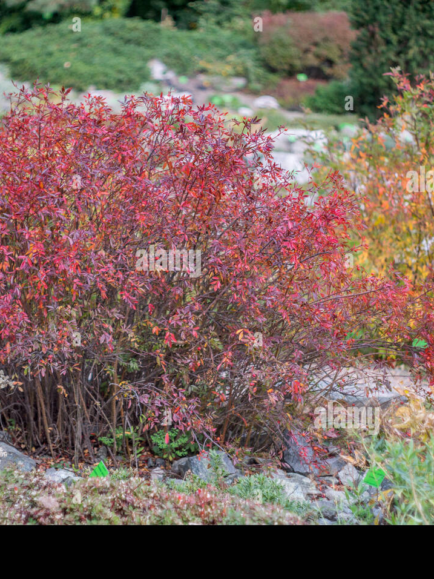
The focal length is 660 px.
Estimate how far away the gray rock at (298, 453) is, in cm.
345.1
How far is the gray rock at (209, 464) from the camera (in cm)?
320.1
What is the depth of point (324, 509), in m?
2.99
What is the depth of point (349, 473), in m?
3.35
